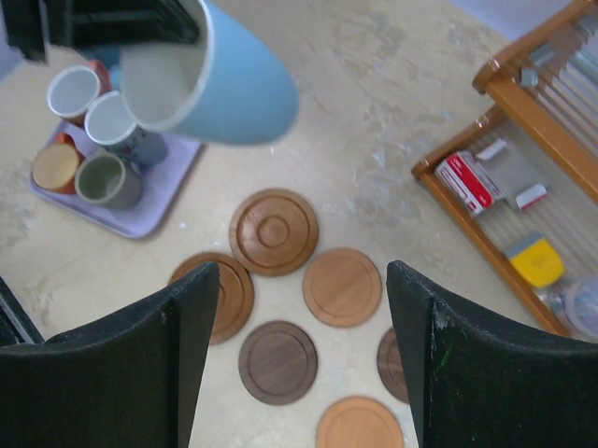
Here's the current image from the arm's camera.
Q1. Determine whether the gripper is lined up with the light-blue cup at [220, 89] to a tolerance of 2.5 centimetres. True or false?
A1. false

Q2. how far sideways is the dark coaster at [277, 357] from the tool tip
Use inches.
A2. left by 1.2

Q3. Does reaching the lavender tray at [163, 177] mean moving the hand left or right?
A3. left

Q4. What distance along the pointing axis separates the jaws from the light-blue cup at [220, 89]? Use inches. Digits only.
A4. 4.1

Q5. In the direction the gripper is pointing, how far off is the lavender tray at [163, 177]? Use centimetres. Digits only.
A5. 28.1

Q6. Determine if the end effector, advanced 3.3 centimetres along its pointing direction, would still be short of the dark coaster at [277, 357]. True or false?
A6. true

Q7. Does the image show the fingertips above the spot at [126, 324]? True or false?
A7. true

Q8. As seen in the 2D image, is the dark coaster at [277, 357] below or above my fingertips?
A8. below

